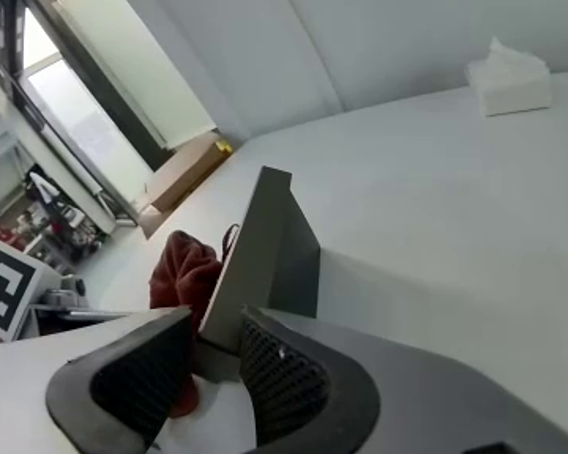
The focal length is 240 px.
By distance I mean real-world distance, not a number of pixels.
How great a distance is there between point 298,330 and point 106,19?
1.596 meters

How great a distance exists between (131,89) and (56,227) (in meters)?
2.658

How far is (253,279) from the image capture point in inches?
5.26

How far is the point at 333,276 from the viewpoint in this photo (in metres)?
0.241

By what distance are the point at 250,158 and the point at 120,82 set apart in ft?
4.163

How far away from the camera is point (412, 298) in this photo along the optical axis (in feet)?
0.626

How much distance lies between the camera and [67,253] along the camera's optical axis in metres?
2.489

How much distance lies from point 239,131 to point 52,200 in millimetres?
3260

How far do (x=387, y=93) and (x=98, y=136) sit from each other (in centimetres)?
299.4

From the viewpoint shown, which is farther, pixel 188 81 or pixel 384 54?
pixel 188 81

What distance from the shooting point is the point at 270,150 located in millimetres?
548

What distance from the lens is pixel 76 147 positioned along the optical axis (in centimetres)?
190.0

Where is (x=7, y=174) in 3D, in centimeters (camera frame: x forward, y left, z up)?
(209.2, 438.8, 70.1)

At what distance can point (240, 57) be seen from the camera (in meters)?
0.494

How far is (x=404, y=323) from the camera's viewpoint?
7.07 inches

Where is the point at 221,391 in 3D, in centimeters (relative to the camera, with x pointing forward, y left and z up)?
(19.3, 4.7, -15.1)

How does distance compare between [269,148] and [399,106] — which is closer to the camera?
[399,106]

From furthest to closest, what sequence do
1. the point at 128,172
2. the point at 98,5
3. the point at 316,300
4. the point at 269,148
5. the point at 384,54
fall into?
the point at 128,172, the point at 98,5, the point at 269,148, the point at 384,54, the point at 316,300

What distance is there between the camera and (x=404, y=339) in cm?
17.1

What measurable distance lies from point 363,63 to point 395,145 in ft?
0.752

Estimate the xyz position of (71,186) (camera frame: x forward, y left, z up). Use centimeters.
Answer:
(237.6, 287.8, 47.8)

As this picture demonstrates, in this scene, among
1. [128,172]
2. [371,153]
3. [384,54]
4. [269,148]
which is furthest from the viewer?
[128,172]
